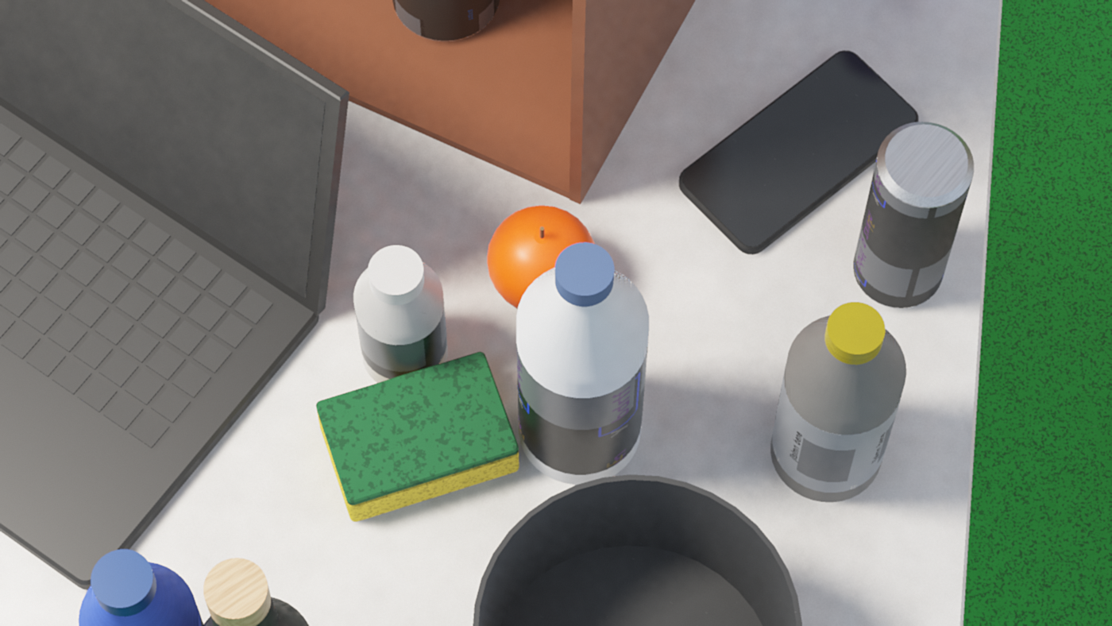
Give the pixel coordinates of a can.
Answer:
(912,214)

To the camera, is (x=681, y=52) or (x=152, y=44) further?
(x=681, y=52)

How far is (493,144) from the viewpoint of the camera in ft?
5.276

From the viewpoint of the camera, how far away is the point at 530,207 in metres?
1.543

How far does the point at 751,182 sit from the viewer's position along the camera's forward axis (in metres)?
1.597

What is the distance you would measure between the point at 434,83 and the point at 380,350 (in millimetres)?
204

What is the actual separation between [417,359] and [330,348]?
71 mm

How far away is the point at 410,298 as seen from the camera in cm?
146.4

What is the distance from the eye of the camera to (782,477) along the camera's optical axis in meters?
1.518

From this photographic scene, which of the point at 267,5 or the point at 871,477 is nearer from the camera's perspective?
the point at 871,477

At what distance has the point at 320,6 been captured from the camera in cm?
165.0

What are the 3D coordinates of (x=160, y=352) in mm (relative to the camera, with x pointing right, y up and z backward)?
(-226, -23, -1542)

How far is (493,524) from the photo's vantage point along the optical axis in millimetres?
1511

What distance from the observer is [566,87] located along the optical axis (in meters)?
1.625

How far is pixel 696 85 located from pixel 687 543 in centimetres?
30.7

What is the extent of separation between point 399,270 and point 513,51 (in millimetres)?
230

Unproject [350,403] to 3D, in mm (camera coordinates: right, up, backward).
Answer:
(-115, -51, -1508)

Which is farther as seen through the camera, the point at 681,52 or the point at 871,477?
the point at 681,52
